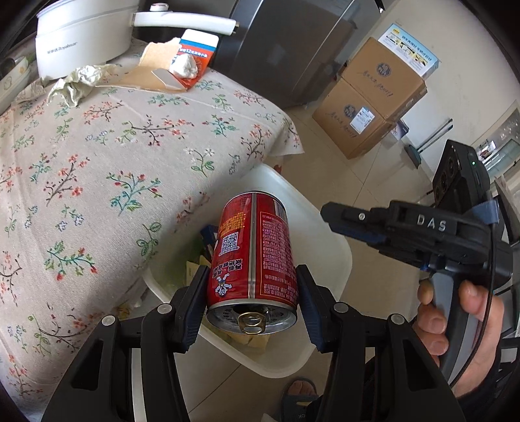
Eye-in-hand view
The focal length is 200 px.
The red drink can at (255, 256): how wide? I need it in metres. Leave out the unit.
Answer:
0.041
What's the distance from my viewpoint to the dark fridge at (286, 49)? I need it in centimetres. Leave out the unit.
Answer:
43.7
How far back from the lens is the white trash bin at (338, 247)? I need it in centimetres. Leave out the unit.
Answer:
29.1
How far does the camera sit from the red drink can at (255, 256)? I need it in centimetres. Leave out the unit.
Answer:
8.9
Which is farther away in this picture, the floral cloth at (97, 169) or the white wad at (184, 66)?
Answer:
white wad
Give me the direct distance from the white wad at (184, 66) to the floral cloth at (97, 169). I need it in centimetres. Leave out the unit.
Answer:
20.2
